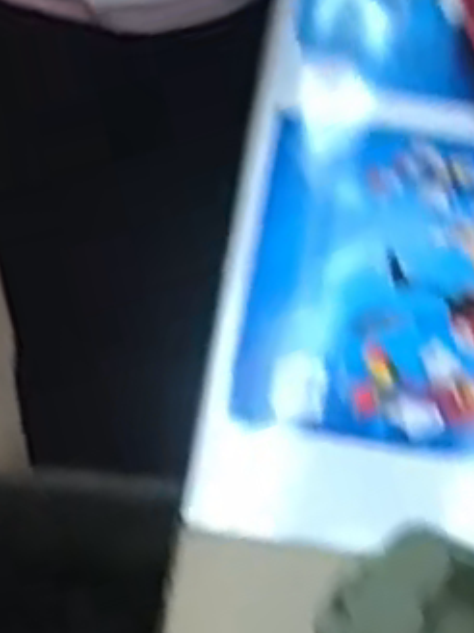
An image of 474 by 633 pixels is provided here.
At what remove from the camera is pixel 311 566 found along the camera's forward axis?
1.996 ft

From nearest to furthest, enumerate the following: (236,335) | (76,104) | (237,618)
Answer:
(237,618) → (236,335) → (76,104)

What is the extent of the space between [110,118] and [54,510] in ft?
2.34

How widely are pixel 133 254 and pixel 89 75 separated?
0.26 metres

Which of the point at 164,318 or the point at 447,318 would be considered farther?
the point at 164,318

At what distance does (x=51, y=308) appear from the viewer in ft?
5.98

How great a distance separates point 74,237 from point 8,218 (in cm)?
9.0

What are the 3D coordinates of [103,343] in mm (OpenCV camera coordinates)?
(-192, 41, 1829)

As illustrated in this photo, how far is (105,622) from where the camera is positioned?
1.12 meters

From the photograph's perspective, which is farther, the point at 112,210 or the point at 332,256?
the point at 112,210

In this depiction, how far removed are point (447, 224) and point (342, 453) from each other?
18.1 cm

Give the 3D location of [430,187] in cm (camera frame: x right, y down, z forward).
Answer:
(12.2, -8.0, 79.0)

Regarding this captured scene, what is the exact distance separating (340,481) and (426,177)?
0.757 feet

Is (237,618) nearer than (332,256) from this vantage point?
Yes

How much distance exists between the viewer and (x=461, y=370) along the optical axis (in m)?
0.70

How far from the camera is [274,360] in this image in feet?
2.28

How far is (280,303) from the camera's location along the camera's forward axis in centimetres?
72.6

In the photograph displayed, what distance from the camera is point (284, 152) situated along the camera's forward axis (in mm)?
784

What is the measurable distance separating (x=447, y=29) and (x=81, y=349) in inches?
41.50

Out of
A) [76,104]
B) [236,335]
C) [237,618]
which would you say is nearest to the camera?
[237,618]

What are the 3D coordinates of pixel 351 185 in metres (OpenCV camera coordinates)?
(0.071, -0.080, 0.777)

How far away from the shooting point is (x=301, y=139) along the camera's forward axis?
789 millimetres

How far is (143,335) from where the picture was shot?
1830 mm
